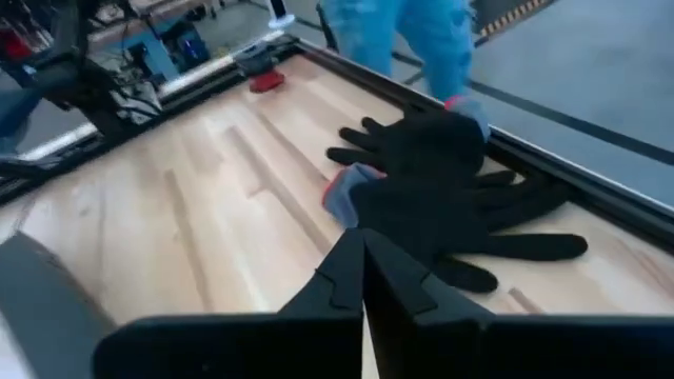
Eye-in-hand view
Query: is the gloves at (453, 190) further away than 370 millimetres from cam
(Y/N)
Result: N
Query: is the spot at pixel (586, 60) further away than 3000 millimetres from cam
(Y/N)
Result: N
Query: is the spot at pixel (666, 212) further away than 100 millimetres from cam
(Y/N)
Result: Y
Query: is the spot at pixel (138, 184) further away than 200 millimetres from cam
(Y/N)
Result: Y
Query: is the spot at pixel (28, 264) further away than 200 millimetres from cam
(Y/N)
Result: Y
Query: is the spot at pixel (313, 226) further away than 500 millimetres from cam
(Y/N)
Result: N
